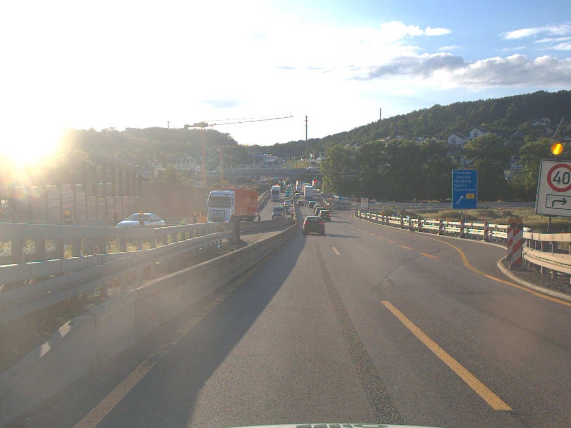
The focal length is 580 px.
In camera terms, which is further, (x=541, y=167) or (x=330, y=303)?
(x=541, y=167)

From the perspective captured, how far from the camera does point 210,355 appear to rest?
6639 millimetres

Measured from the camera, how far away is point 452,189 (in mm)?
44900

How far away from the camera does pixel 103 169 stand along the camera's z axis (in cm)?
6263

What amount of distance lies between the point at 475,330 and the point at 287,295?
4387mm

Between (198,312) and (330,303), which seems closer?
(198,312)

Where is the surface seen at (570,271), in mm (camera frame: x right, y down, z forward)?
(6346, 1223, 12553)

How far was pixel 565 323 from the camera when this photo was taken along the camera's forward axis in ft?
28.5

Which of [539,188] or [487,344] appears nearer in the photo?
[487,344]

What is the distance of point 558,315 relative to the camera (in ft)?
32.3

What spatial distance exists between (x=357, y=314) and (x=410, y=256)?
45.4 feet

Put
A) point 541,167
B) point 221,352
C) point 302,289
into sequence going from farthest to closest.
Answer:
point 541,167
point 302,289
point 221,352

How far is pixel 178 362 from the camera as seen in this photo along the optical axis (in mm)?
6229

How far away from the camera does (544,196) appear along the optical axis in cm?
1684

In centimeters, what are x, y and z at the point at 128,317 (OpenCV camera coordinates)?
(-182, 114, 677)

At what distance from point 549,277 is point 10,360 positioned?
47.1 ft

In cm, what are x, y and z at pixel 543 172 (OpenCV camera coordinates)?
(769, -117, 1684)

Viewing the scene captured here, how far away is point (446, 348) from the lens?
6.93 metres

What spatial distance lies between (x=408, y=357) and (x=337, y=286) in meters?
6.79

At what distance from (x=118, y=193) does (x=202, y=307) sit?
2925 inches

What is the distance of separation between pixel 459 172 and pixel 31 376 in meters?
44.4

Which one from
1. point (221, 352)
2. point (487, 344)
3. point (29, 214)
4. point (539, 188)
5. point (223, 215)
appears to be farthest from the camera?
point (223, 215)

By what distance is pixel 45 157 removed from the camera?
155 feet
